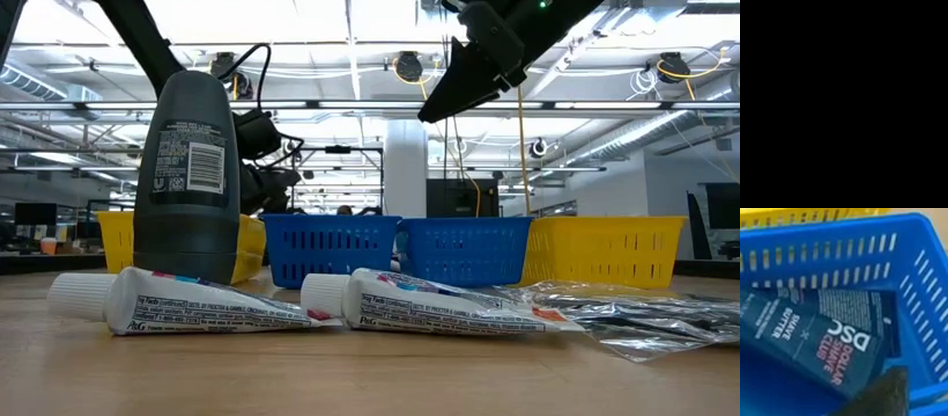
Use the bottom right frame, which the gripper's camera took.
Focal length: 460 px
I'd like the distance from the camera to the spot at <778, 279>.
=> Roughly 28.0 centimetres
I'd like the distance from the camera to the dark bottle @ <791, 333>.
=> Roughly 23.5 centimetres
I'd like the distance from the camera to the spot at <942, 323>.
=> Roughly 26.5 centimetres
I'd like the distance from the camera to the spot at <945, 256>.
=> Roughly 26.3 centimetres
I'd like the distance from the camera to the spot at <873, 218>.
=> Roughly 27.0 centimetres
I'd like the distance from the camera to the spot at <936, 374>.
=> Roughly 27.6 centimetres
